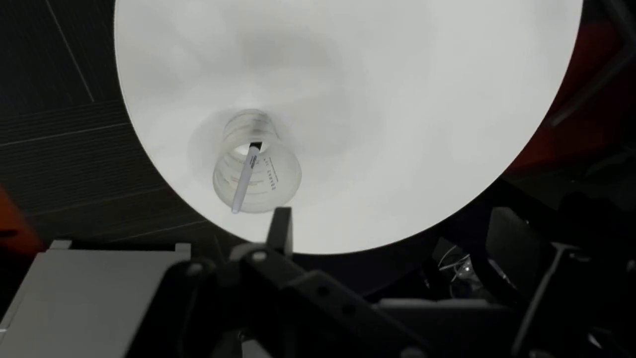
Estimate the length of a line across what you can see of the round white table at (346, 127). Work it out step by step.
Real size ~ 58.5 cm
Opposite edges: (133, 127), (537, 127)
Apparent size = 537 - 133 = 404 px
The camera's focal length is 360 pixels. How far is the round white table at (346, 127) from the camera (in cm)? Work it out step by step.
Distance = focal length * real size / apparent size = 360 * 58.5 / 404 = 52.1 cm
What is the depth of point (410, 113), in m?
0.512
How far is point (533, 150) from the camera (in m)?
1.828
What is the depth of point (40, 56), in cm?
97.3
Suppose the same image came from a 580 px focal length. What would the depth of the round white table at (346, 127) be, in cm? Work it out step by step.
Distance = focal length * real size / apparent size = 580 * 58.5 / 404 = 84.0 cm
